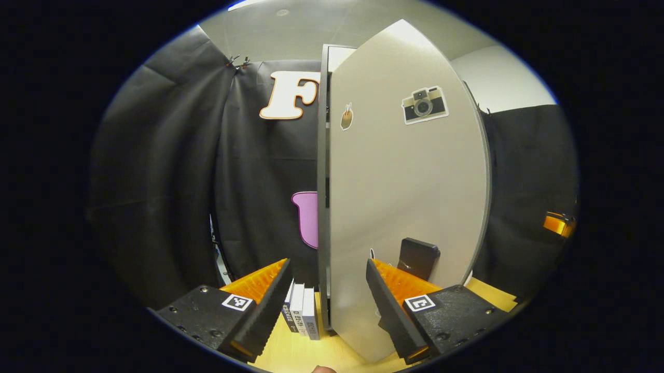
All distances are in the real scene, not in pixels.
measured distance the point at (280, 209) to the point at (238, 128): 41.8 cm
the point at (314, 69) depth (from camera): 57.1 cm
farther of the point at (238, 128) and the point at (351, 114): The point at (238, 128)
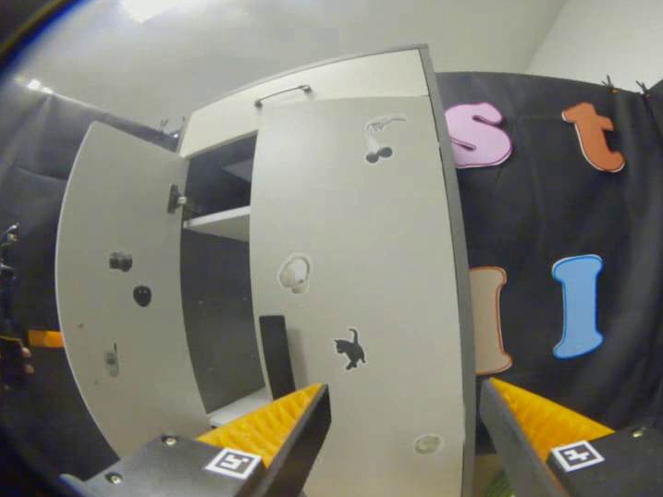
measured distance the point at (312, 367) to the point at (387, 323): 11.9 cm
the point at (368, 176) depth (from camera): 36.7 cm
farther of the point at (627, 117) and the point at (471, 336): The point at (627, 117)
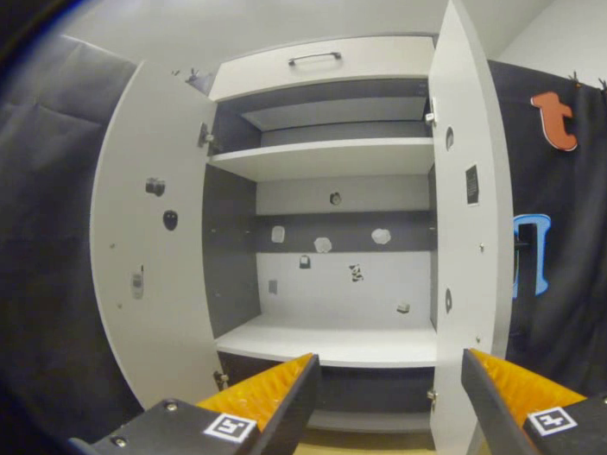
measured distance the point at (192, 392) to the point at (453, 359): 48.2 cm
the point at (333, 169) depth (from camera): 67.9 cm
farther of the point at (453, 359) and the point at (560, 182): The point at (560, 182)
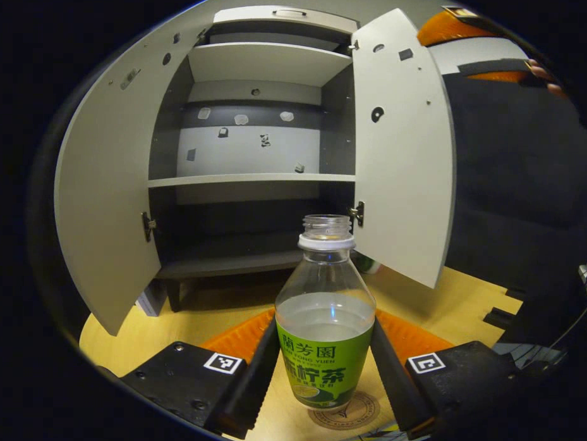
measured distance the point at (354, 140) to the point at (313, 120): 28.3 cm
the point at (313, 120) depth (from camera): 64.8 cm
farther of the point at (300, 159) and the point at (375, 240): The point at (300, 159)
